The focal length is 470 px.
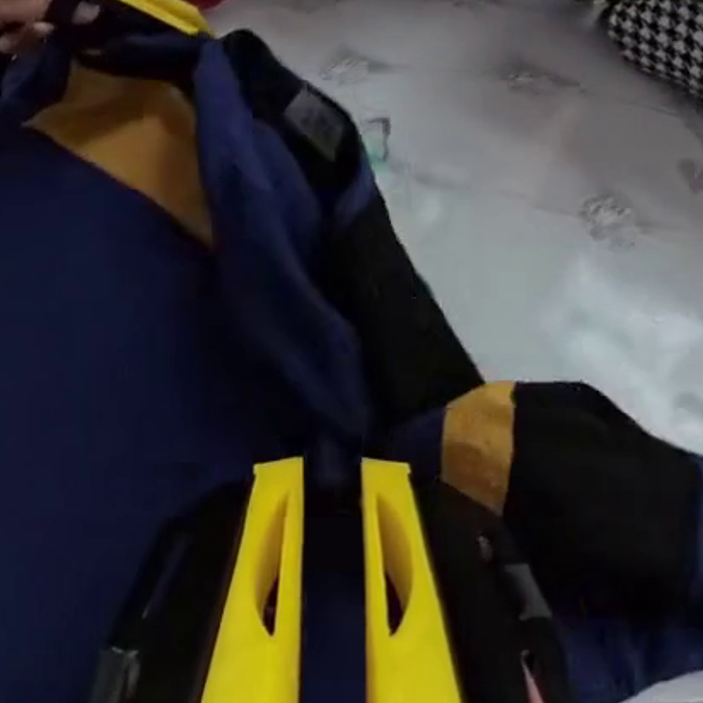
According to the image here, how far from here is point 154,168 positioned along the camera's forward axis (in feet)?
0.782

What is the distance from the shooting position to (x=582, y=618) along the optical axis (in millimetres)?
133

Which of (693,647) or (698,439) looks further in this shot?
(698,439)

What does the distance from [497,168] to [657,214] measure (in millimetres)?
82

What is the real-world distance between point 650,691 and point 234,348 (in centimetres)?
20.9

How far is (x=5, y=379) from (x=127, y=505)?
0.323ft

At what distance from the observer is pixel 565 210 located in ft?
0.705

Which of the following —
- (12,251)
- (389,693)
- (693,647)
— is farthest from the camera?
(12,251)

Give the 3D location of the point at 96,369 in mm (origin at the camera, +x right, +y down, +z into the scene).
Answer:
(-110, 3, 190)

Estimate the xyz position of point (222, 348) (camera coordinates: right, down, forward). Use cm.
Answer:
(-5.1, -0.2, 18.7)

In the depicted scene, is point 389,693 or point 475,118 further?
point 475,118

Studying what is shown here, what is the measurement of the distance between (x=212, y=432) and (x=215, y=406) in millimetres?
10

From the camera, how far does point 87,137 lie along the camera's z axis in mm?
261

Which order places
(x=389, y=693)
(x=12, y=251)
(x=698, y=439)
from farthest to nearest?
1. (x=12, y=251)
2. (x=698, y=439)
3. (x=389, y=693)

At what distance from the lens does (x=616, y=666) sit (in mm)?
125

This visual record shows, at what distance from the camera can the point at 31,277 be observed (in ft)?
0.717

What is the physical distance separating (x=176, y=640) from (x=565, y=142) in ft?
0.897

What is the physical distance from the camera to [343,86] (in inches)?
10.43

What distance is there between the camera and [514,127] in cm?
24.1

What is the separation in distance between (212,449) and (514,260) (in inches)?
5.82

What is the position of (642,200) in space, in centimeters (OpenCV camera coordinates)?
(14.4, -8.2, 21.7)

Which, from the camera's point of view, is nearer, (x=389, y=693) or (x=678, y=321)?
(x=389, y=693)

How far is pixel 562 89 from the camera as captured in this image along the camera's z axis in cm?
25.6
